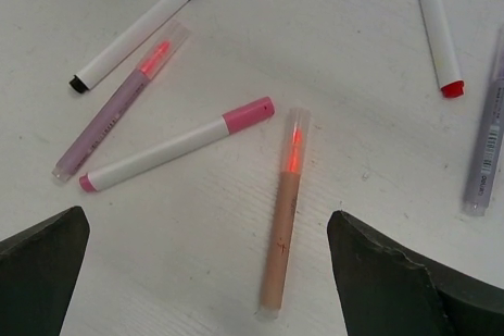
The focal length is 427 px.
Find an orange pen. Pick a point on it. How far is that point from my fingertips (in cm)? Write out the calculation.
Where the fingertips would meet: pixel (206, 222), depth ≈ 14.9 cm
Orange pen: pixel (280, 233), depth ≈ 23.6 cm
Forward = object depth - fingertip depth = 23.6 - 14.9 = 8.7 cm
Right of the fingertips ≈ 3.8 cm
Down from the fingertips ≈ 1.7 cm
Total distance = √(forward² + right² + down²) = √(8.7² + 3.8² + 1.7²) = 9.6 cm
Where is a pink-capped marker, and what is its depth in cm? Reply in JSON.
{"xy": [175, 144], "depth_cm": 25.1}
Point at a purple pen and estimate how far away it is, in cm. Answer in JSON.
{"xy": [115, 108], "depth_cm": 25.6}
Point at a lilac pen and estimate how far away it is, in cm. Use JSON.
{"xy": [494, 123], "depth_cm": 24.0}
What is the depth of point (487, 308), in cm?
6.8
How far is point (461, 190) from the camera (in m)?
0.24
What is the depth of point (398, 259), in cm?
9.9
